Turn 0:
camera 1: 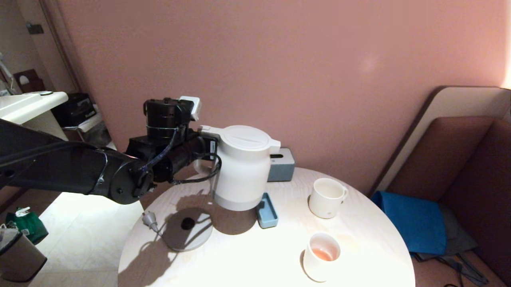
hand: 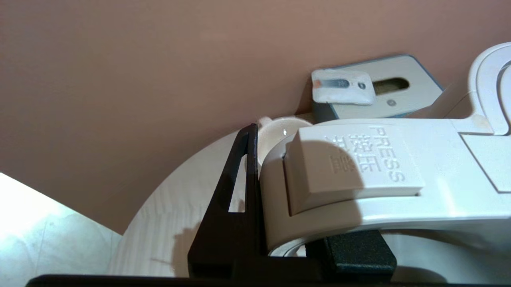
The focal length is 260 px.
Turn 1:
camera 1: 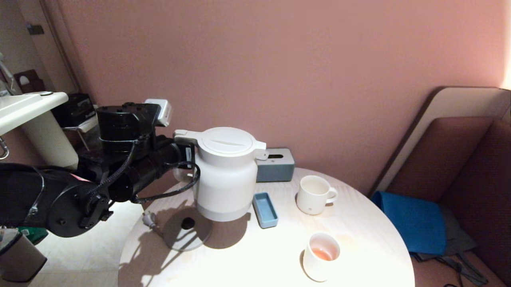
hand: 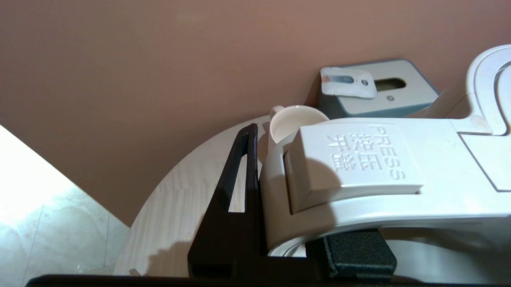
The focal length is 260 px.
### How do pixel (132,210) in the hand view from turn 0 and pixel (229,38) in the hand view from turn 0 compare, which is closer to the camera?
pixel (229,38) in the hand view from turn 0

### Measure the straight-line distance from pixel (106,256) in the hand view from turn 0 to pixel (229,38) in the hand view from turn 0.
1191 mm

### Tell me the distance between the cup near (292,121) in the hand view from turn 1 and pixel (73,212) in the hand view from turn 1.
1279 mm

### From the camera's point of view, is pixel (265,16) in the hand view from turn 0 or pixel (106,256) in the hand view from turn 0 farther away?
pixel (106,256) in the hand view from turn 0

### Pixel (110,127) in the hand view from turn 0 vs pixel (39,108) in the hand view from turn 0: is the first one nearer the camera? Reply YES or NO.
NO

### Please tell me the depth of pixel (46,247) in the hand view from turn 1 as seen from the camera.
1137 mm

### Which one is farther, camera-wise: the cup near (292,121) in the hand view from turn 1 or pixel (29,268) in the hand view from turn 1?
pixel (29,268) in the hand view from turn 1

